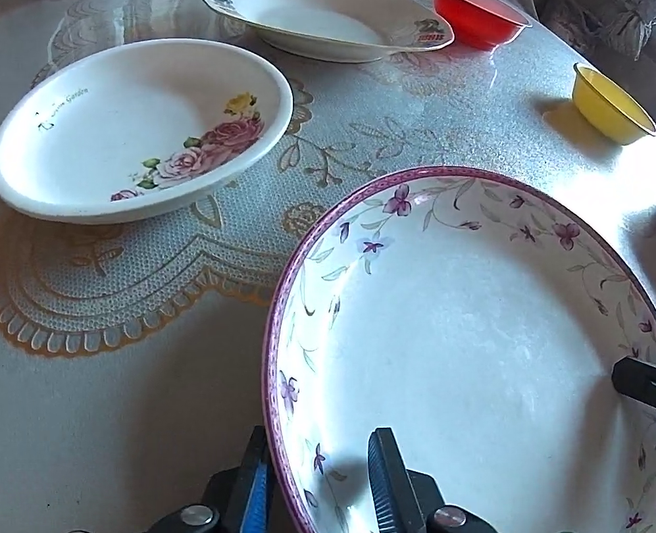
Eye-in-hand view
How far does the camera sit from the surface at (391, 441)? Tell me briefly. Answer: 105 mm from the camera.
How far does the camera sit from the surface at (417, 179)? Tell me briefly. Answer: 171 mm from the camera.
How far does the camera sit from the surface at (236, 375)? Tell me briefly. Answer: 133 mm from the camera.
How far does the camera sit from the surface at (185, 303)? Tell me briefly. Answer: 145 mm from the camera.
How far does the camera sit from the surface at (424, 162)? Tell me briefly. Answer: 222 mm from the camera.
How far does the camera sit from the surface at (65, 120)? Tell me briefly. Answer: 183 mm from the camera.
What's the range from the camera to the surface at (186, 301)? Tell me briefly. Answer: Roughly 145 mm.
